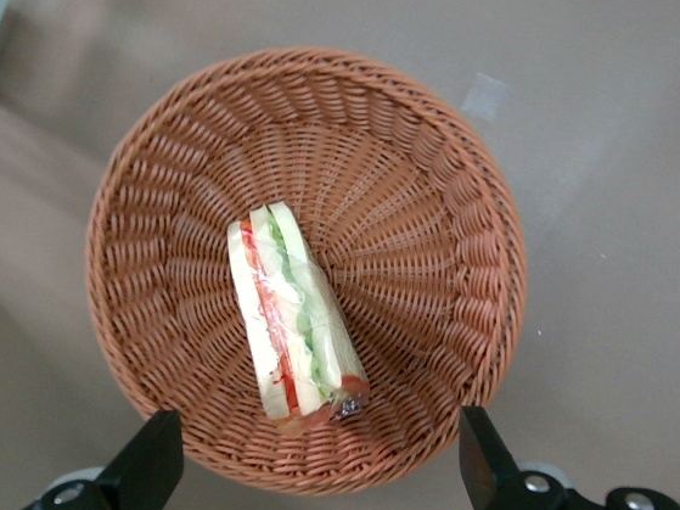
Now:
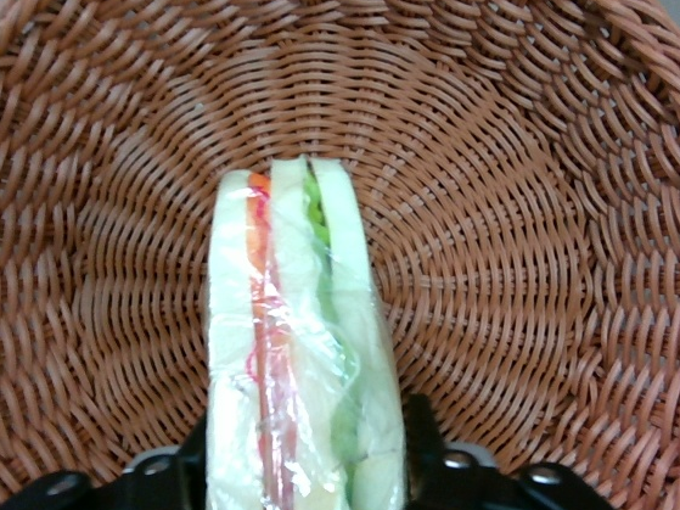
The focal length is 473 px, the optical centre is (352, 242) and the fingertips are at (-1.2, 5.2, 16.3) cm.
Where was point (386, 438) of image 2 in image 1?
[320, 321]
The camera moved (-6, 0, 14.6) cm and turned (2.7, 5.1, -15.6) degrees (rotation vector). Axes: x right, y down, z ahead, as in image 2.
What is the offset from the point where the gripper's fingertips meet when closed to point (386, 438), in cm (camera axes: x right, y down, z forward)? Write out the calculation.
In image 1: (320, 321)
Lens distortion: small
Corrected for the turn = (320, 321) rotated by (-2.7, -5.1, 15.6) degrees = (254, 327)
Disparity in x = 254 - 386 = -132 px
Pixels from centre = 254 - 352 = -98 px
Depth = (focal length * move right - pixels from centre * move ahead) / disparity = (473 * (-6) - (-98) * 14.6) / (-132) = (-2838 - (-1430.8)) / (-132) = -1407.2 / (-132) = 10.7 cm
Right of the camera = (x - centre x) * depth / focal length = (386 - 352) * 10.7 / 473 = 0.8 cm
Down from the camera = (y - centre y) * depth / focal length = (438 - 242) * 10.7 / 473 = 4.4 cm
From the fingertips = (right, down, depth) - fingertips = (0.8, 4.4, 10.7) - (-1.2, 5.2, 16.3) = (2.0, -0.8, -5.6) cm
Between the fingers? no
